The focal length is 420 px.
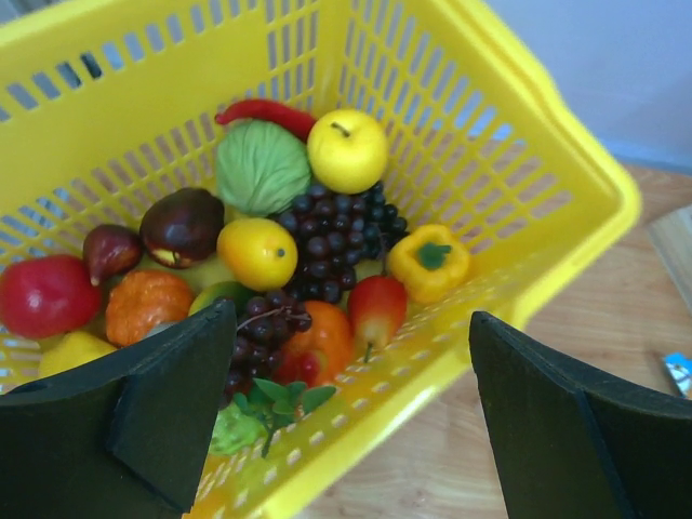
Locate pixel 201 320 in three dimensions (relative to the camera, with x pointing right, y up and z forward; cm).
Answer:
(-4.4, -1.7, 12.2)

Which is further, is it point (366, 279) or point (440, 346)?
point (366, 279)

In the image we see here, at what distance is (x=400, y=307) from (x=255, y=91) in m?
0.249

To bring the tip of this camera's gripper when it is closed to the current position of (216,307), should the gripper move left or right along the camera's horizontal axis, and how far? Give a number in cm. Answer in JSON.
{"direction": "left", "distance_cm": 4.3}

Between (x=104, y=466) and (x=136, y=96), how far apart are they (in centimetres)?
32.7

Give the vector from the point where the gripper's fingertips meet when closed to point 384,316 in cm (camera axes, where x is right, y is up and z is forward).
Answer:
(3.0, -3.0, 24.2)

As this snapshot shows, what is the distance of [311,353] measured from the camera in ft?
1.199

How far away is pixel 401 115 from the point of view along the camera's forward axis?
0.389m

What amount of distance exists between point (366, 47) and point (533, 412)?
36.9cm

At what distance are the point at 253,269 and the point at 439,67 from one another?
0.716ft

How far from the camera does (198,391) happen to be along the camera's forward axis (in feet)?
0.380

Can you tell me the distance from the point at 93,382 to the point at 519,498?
9.8cm

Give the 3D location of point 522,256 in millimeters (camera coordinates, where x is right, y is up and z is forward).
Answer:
(137, 5, 339)

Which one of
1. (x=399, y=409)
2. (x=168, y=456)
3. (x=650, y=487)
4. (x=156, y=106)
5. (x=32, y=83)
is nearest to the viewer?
(x=650, y=487)

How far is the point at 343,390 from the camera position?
1.018 feet

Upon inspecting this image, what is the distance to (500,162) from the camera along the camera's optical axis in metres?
0.325

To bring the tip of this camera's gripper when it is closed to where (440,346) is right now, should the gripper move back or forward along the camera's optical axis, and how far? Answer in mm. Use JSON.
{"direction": "forward", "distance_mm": 95}

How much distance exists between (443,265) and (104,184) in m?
0.323

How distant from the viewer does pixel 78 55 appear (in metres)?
0.272

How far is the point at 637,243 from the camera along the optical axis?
531 millimetres

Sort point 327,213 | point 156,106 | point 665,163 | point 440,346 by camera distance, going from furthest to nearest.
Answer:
point 665,163 → point 327,213 → point 156,106 → point 440,346

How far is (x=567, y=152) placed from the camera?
0.893ft

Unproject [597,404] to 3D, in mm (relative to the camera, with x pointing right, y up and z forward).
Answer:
(42, -24, 71)

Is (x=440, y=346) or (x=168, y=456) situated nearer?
(x=168, y=456)

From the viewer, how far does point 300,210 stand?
411 millimetres

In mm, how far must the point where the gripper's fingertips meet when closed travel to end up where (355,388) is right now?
156

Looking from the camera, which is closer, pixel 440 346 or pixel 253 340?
pixel 440 346
